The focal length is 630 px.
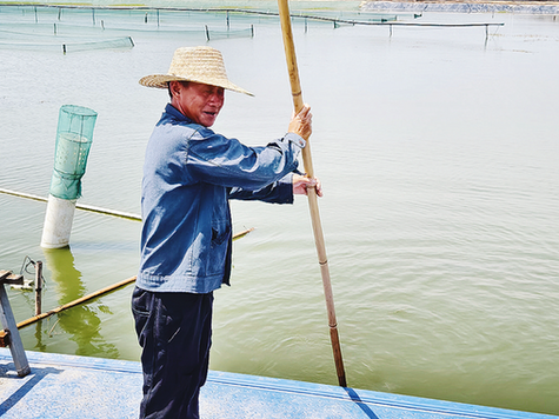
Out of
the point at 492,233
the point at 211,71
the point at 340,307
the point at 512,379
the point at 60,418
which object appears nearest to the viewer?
the point at 211,71

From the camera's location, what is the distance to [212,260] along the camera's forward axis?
266cm

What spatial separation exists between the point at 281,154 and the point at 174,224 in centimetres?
54

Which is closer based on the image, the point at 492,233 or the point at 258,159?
the point at 258,159

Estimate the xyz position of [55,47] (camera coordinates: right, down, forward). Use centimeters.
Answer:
(-1008, -729, 2833)

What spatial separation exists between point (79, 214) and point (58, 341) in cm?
327

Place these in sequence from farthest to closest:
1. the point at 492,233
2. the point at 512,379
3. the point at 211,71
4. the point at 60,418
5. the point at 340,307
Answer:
1. the point at 492,233
2. the point at 340,307
3. the point at 512,379
4. the point at 60,418
5. the point at 211,71

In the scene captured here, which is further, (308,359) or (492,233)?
(492,233)

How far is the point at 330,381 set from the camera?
16.2 feet

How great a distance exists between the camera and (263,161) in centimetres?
261

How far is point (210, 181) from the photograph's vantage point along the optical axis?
8.46 ft

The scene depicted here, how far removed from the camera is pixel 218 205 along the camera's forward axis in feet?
8.86

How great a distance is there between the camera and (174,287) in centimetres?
258

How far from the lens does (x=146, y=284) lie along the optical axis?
2.63 metres

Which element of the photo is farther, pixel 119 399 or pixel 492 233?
pixel 492 233

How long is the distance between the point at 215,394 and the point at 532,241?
526 centimetres

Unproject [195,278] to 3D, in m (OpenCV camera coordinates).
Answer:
(-0.35, 0.28, 2.59)

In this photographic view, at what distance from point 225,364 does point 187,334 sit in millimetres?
2603

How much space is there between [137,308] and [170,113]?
0.85m

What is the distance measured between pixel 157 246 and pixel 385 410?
1.68 metres

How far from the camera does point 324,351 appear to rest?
210 inches

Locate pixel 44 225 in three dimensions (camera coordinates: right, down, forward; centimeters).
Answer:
(-284, 19, 753)

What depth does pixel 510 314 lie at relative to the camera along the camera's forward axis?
5980 mm
